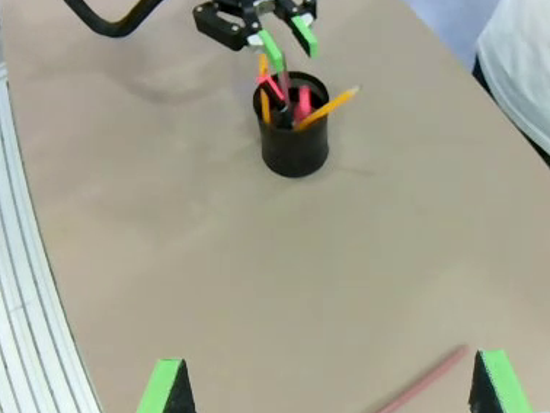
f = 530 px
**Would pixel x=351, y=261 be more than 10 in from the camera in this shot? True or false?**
true

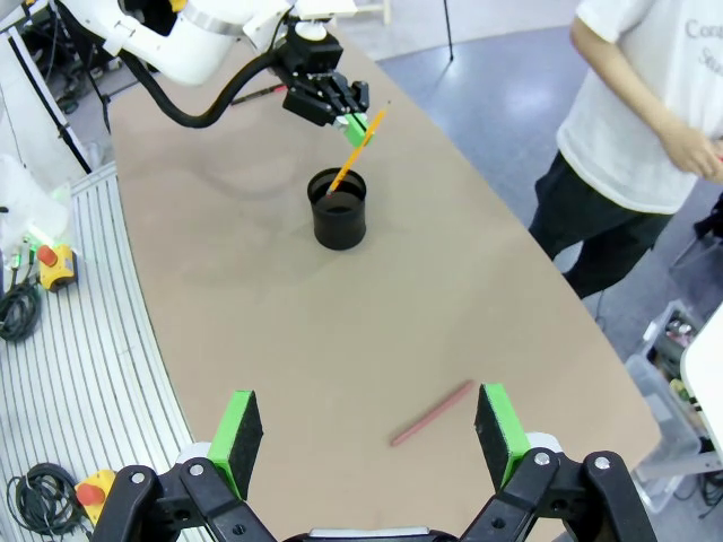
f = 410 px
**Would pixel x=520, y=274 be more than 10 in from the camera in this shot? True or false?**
true

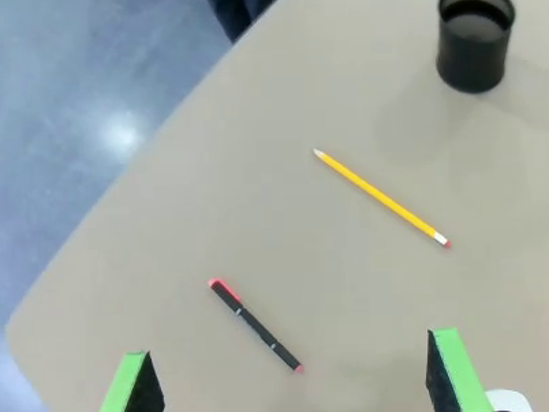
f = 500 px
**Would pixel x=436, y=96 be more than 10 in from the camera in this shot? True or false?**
true

